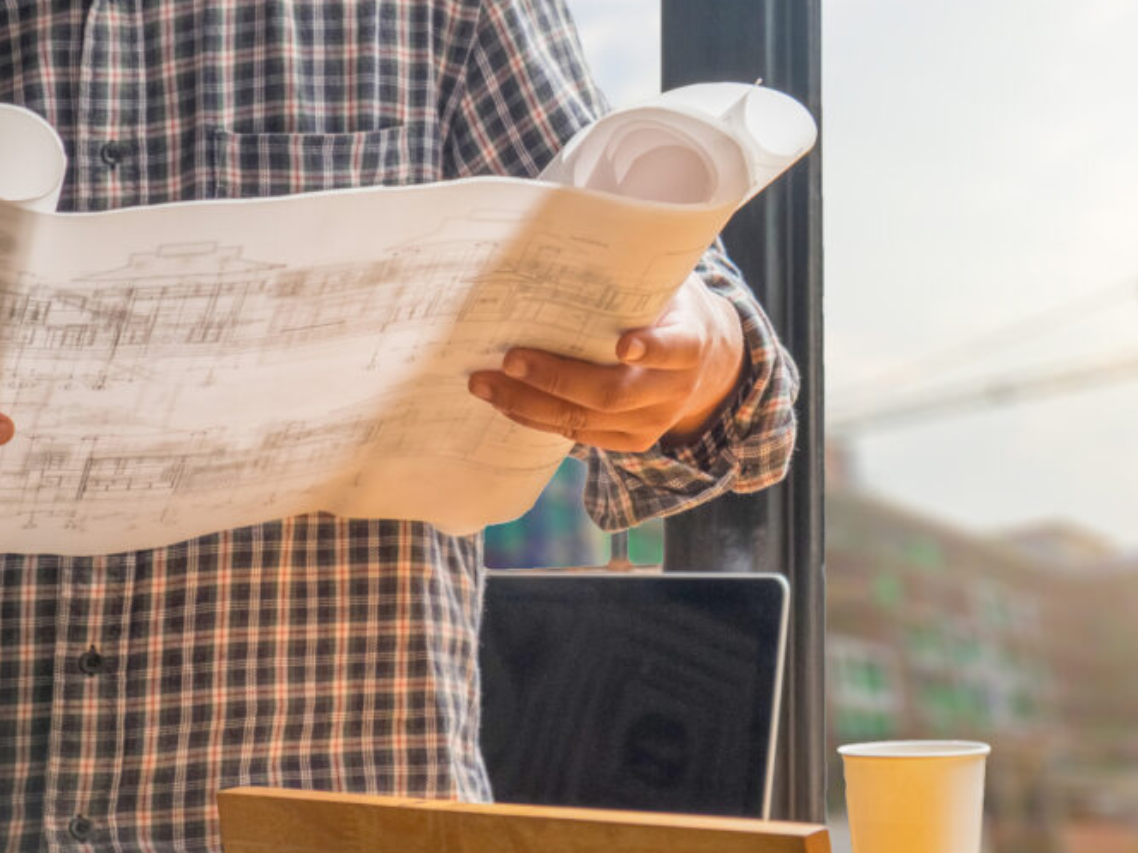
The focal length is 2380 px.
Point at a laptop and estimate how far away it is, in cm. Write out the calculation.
Location: (634, 689)
Edges: (484, 685), (778, 692)
Size in pixels = √((778 − 484)² + (692 − 685)²) = 294 px
Physical size ≈ 21.2 cm
Distance from the camera = focal length × physical size / size in pixels = 2380 × 21.2 / 294 = 171.6 cm
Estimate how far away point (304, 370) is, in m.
1.095
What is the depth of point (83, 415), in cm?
108.3
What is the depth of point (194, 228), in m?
1.008
